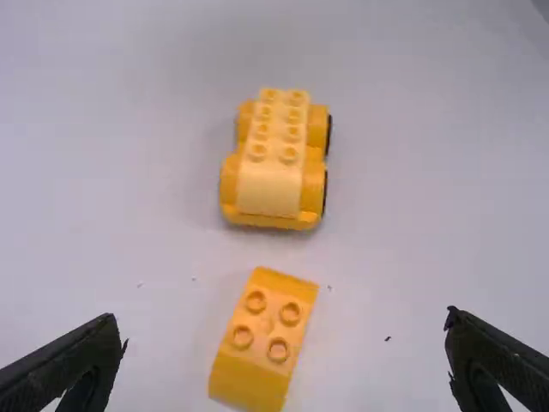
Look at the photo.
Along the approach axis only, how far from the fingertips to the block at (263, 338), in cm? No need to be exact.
roughly 3 centimeters

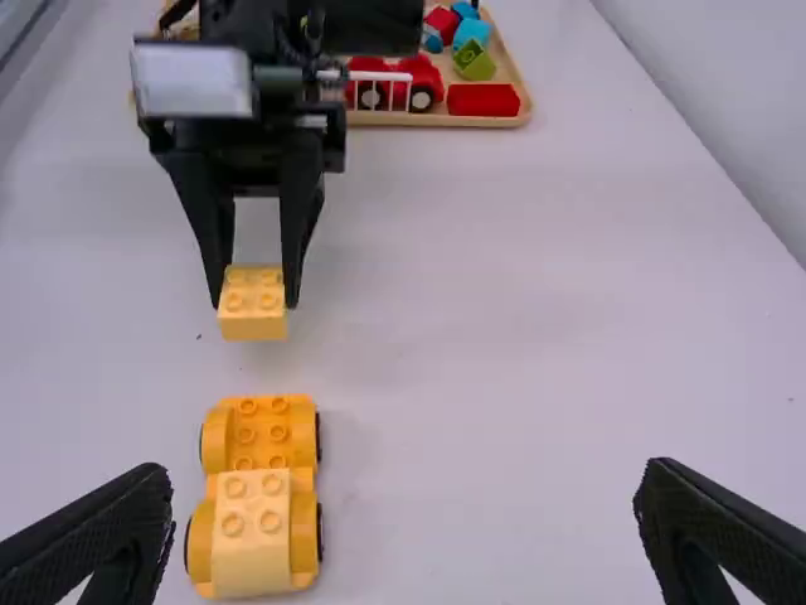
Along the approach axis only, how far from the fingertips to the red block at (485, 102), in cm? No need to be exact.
roughly 43 centimeters

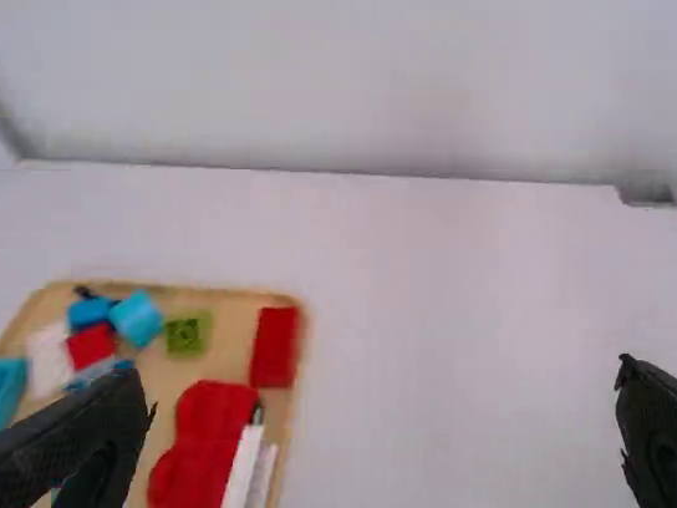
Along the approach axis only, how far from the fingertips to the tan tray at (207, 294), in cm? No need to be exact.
roughly 31 centimeters

